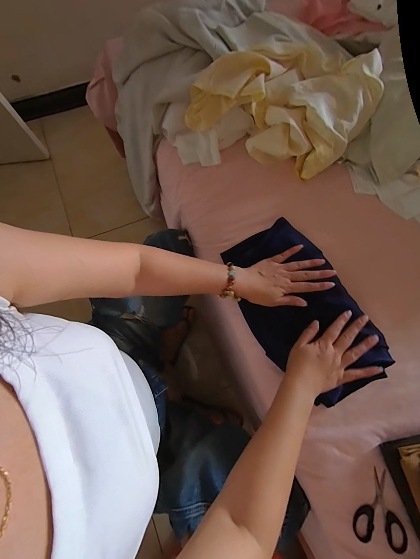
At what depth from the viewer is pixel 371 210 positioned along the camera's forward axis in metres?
0.477

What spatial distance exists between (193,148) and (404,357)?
576 mm

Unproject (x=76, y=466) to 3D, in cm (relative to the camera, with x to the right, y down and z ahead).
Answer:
(-10.1, 14.1, 17.1)

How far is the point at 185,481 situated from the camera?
400 mm

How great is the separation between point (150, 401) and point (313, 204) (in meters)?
0.482

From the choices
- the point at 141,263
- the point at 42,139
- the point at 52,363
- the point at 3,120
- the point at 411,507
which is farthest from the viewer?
the point at 42,139

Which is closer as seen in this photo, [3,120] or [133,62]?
[133,62]

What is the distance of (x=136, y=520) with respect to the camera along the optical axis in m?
0.199

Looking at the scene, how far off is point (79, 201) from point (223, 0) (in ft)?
2.347

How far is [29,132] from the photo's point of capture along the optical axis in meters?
0.748

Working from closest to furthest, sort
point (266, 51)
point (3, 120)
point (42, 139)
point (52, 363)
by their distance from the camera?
point (52, 363)
point (266, 51)
point (3, 120)
point (42, 139)

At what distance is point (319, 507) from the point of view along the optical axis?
1.318 ft

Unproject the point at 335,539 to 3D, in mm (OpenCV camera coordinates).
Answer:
(214, 445, 392)

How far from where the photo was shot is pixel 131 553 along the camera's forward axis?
191 mm

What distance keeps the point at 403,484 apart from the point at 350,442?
0.275ft

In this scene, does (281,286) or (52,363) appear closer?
(52,363)

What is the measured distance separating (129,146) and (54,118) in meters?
0.411

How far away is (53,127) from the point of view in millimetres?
775

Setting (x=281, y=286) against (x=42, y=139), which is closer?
(x=281, y=286)

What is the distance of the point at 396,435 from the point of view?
392 millimetres

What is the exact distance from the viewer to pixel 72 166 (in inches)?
33.01

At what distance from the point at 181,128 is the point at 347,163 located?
35.7cm

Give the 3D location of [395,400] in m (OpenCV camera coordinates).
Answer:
(0.322, 0.211, 0.403)
